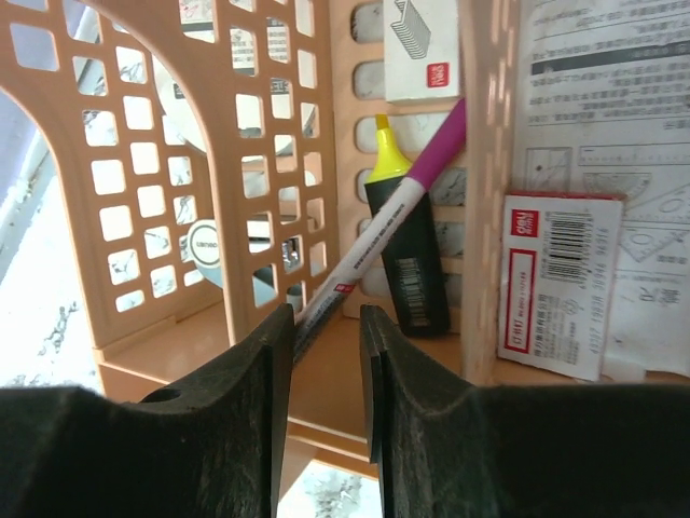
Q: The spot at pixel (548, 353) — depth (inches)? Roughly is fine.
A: Roughly 6 in
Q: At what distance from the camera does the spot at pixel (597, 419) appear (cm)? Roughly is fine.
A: Roughly 3 cm
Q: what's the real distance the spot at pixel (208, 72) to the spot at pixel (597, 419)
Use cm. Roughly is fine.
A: Roughly 13 cm
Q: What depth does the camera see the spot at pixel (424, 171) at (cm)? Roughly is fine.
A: Roughly 16 cm
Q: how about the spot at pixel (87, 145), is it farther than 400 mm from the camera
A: No
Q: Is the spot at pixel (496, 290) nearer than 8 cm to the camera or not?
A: No
